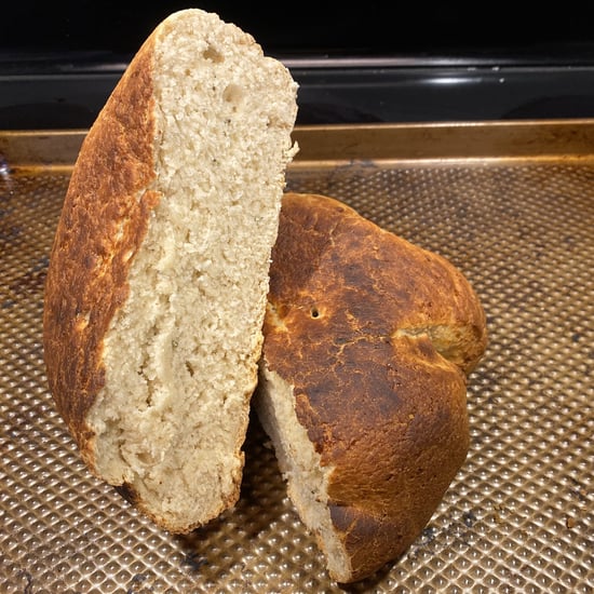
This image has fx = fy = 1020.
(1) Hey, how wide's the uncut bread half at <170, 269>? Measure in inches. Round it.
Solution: I'd say 3 inches.
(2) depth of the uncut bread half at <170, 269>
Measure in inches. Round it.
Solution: Estimated at 14 inches.
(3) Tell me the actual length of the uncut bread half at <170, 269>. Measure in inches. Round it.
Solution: About 7 inches, I think.
